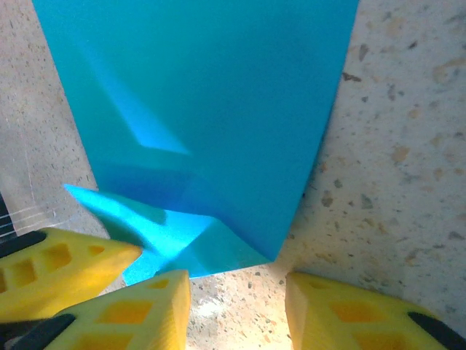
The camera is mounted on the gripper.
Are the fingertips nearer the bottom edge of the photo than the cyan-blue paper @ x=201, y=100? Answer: Yes.
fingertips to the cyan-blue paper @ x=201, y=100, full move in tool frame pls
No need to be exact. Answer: 0.01 m left; 0.05 m up; 0.02 m forward.
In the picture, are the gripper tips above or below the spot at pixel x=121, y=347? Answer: Above.
